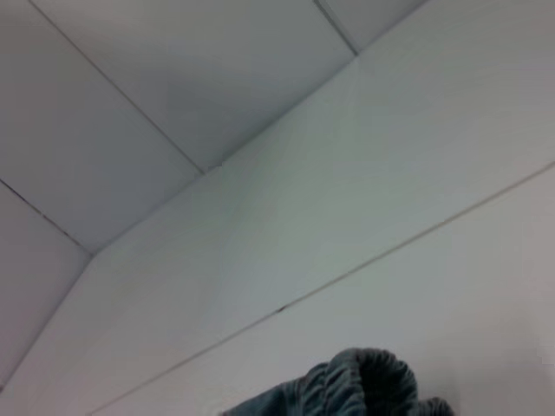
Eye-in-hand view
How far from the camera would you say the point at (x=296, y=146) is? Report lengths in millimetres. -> Around 796 mm
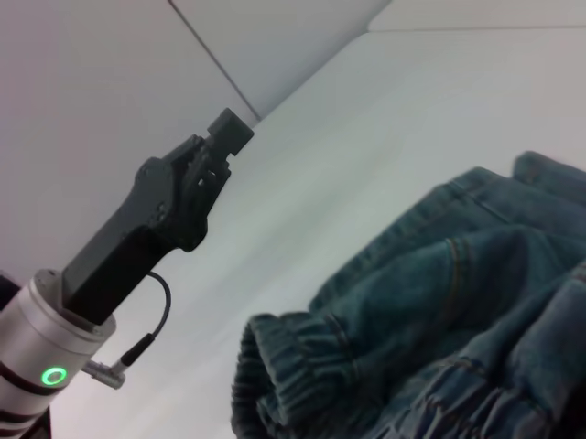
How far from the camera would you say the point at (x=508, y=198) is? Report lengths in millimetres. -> Around 344 mm
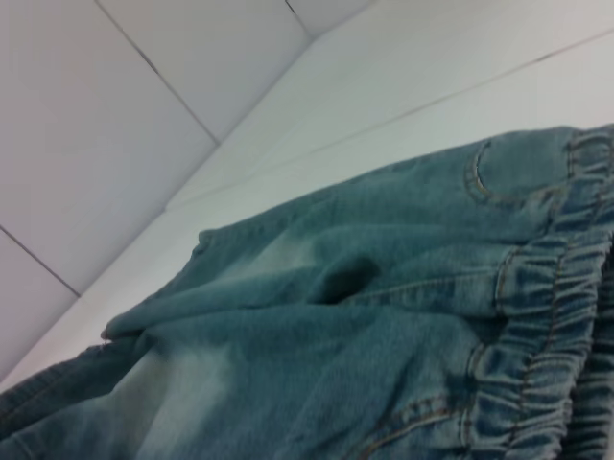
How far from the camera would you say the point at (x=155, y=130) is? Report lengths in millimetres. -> Around 1034 mm
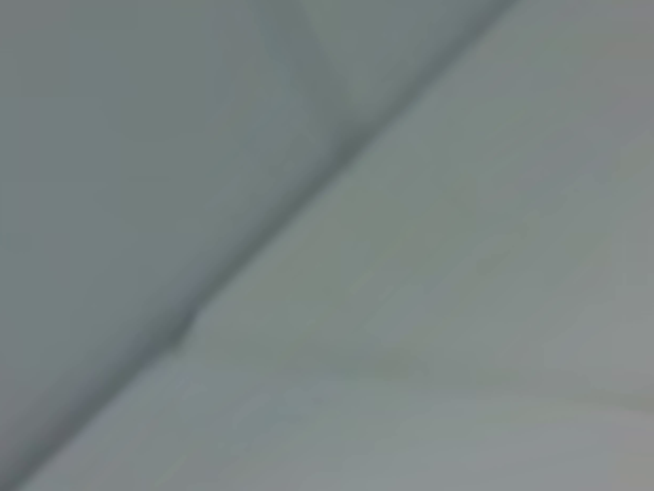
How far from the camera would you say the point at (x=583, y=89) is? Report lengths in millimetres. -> Around 867 mm
